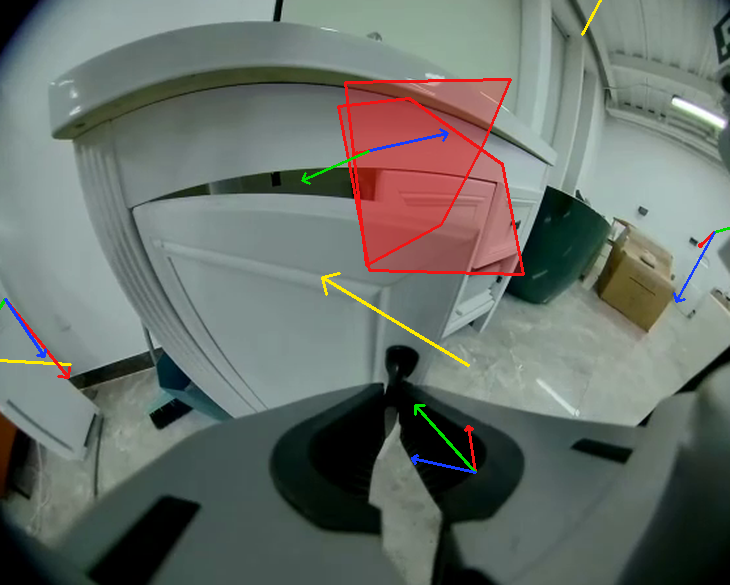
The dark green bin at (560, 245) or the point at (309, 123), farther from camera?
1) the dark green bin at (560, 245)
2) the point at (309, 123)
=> 1) the dark green bin at (560, 245)
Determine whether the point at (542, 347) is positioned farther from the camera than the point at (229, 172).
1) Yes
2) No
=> 1) Yes
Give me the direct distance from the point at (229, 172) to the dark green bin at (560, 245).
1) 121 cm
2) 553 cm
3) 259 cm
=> 1) 121 cm
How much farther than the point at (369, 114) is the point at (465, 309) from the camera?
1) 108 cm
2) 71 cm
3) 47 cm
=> 3) 47 cm
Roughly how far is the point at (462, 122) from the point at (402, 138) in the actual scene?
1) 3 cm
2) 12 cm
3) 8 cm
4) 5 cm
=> 2) 12 cm
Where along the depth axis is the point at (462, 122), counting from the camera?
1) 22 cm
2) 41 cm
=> 1) 22 cm
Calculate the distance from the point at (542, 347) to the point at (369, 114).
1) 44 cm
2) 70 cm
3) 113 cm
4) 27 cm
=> 3) 113 cm
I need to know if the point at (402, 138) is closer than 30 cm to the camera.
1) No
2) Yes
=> 2) Yes
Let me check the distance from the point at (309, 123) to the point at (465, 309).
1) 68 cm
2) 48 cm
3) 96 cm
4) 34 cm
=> 1) 68 cm
